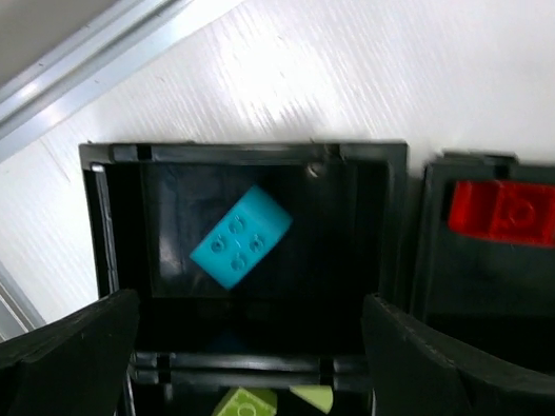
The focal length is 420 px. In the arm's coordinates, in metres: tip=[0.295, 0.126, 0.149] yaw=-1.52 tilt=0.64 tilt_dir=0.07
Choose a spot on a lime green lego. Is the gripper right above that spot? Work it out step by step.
Lime green lego: pixel (244, 411)
Going straight down, the gripper lands at: (257, 245)
Offset right in the picture ~ -0.009 m
Offset up in the picture ~ -0.126 m
Picture right, in the arm's axes = (cos(yaw), sin(yaw)) = (cos(-1.52), sin(-1.52)) = (0.051, -0.999)
Picture up, in the arm's axes = (-sin(yaw), cos(yaw)) = (0.999, 0.051)
Move = offset right * picture right + offset up * picture up = -0.009 * (0.051, -0.999) + (-0.126) * (0.999, 0.051) = (-0.126, 0.003) m
Goal = tip + move = (0.295, 0.126) + (-0.126, 0.003) = (0.169, 0.129) m
Length of the move = sqrt((-0.126)**2 + 0.003**2) = 0.126 m
Lined up (within 0.02 m)? 0.126 >= 0.02, so no
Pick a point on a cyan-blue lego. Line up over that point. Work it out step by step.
Cyan-blue lego: pixel (256, 223)
Going straight down, the gripper lands at: (257, 245)
Offset right in the picture ~ -0.001 m
Offset up in the picture ~ 0.013 m
Picture right, in the arm's axes = (cos(yaw), sin(yaw)) = (cos(-1.52), sin(-1.52)) = (0.051, -0.999)
Picture up, in the arm's axes = (-sin(yaw), cos(yaw)) = (0.999, 0.051)
Move = offset right * picture right + offset up * picture up = -0.001 * (0.051, -0.999) + 0.013 * (0.999, 0.051) = (0.013, 0.002) m
Goal = tip + move = (0.295, 0.126) + (0.013, 0.002) = (0.308, 0.128) m
Length of the move = sqrt(0.013**2 + 0.002**2) = 0.013 m
Lined up to begin with (within 0.02 m)? 0.013 < 0.02, so yes
